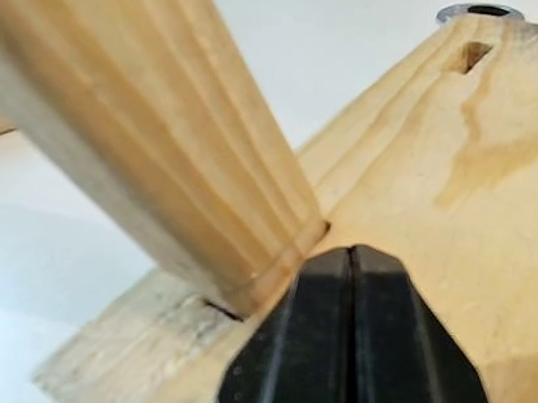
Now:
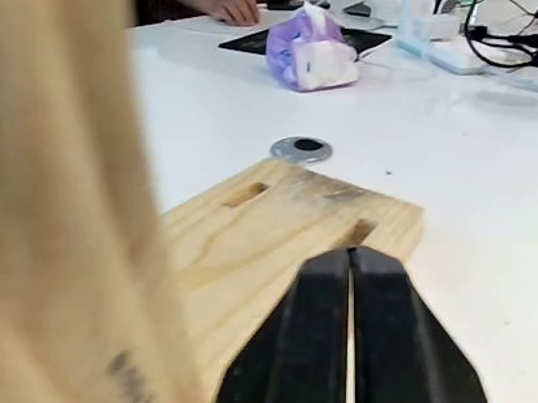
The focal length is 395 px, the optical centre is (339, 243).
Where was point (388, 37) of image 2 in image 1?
out of view
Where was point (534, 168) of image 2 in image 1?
out of view
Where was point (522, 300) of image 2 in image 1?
out of view
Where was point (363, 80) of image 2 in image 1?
out of view
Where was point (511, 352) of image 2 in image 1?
out of view
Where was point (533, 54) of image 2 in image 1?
out of view
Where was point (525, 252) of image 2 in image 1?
out of view
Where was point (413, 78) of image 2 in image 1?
out of view
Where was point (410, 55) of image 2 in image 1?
out of view
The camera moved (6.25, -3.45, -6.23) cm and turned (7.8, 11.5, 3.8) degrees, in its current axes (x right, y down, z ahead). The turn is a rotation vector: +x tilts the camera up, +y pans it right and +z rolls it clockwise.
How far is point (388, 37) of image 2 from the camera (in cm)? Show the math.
Match in image 1: out of view, so can't triangulate
Estimated depth ≈ 80.7 cm
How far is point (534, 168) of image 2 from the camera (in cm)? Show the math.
Match in image 1: out of view, so can't triangulate
Estimated depth ≈ 36.7 cm
